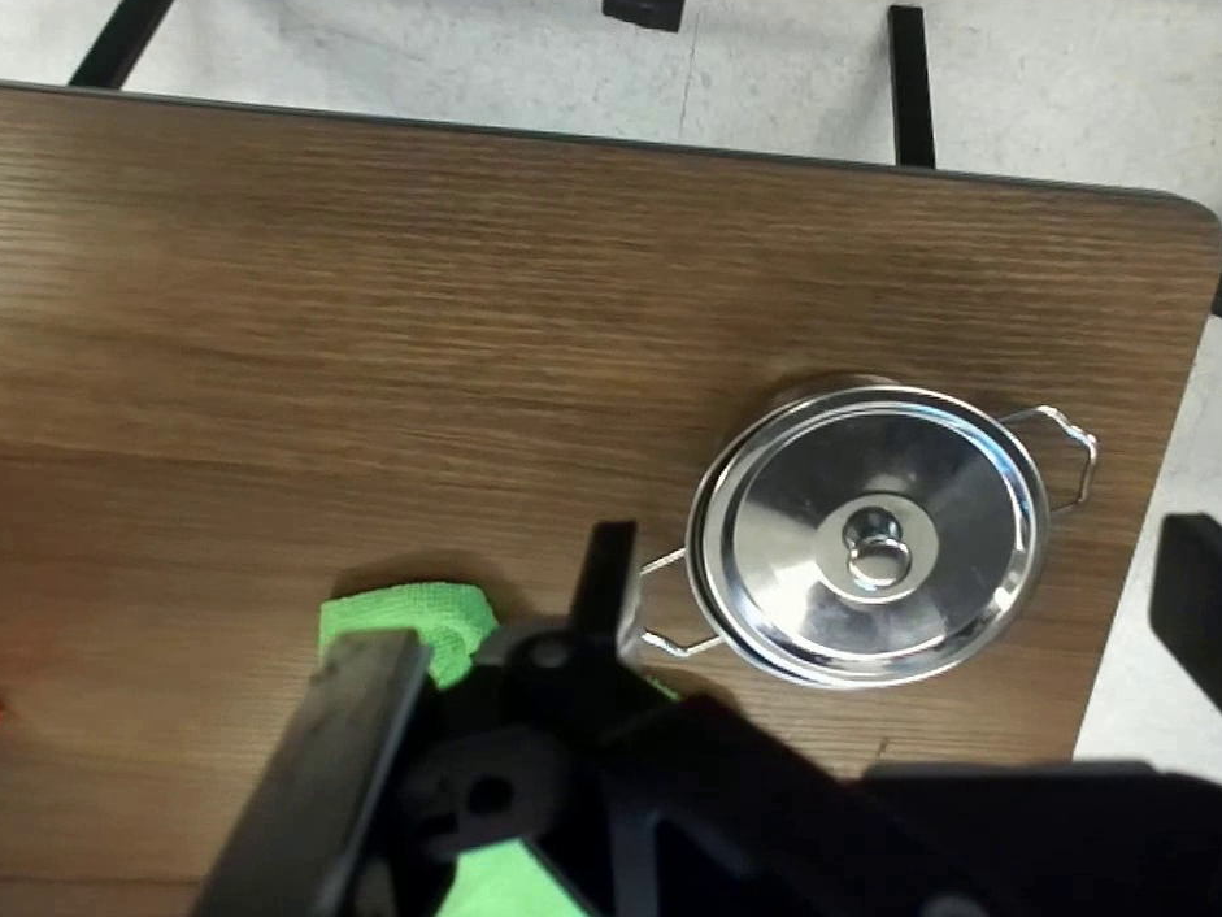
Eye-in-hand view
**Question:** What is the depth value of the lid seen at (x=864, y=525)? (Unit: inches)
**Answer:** 11.5 in

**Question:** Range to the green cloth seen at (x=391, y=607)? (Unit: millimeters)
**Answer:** 308 mm

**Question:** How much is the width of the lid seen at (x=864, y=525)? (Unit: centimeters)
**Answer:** 10.9 cm

